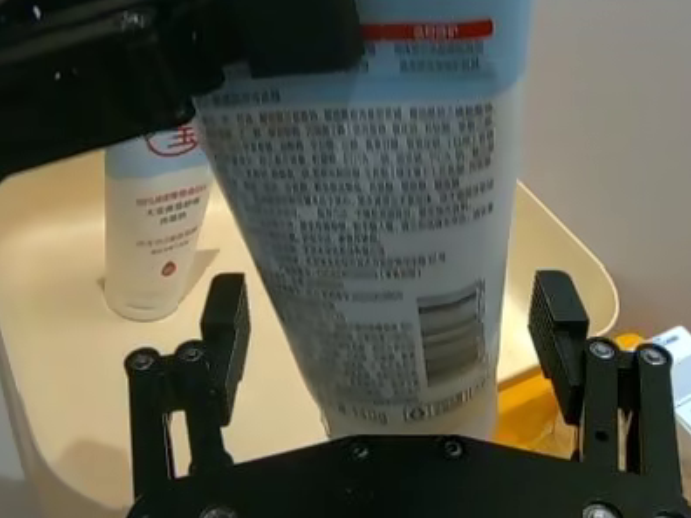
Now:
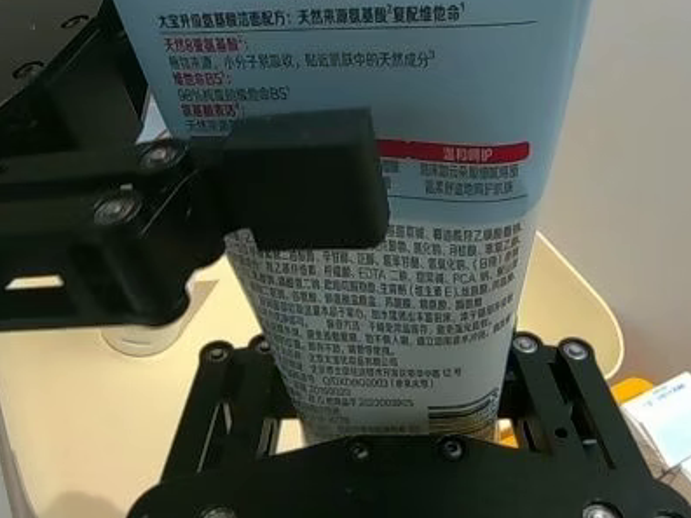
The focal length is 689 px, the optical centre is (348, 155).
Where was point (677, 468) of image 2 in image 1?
hidden
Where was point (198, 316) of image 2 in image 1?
[200, 277]
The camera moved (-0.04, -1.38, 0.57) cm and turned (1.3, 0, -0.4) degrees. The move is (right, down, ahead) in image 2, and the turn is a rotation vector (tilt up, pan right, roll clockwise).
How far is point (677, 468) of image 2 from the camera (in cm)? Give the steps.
Match in image 1: hidden, so can't triangulate
Depth by eye ~ 31.9 cm
